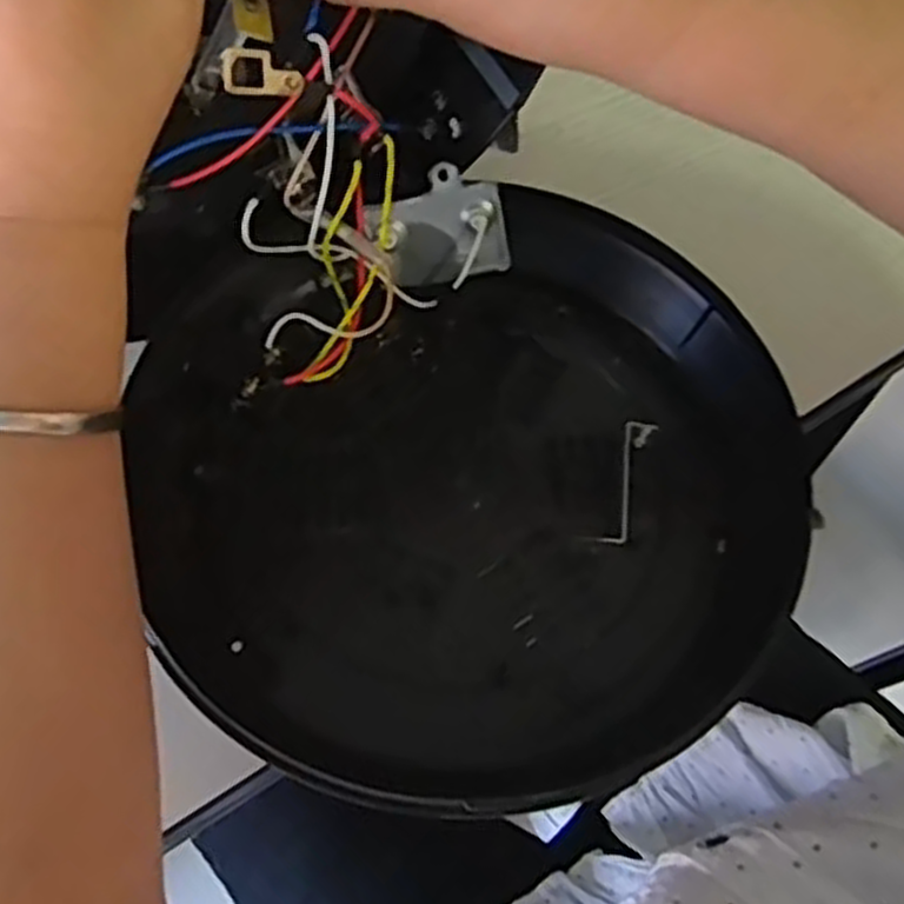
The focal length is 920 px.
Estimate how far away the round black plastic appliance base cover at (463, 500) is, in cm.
36.2
